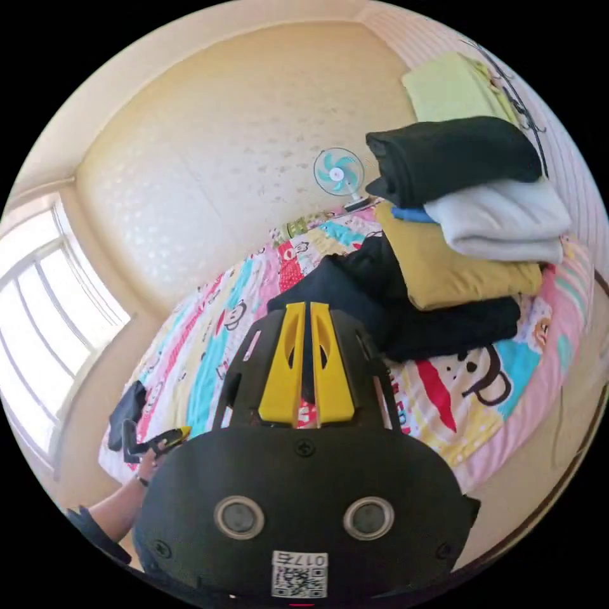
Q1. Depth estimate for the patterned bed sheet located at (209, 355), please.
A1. 0.72 metres

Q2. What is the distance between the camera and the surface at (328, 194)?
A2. 1.67 metres

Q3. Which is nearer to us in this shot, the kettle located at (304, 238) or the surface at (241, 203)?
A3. not found

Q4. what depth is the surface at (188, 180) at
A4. 1.38 metres

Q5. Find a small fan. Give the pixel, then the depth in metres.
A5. (338, 171), 1.45 metres

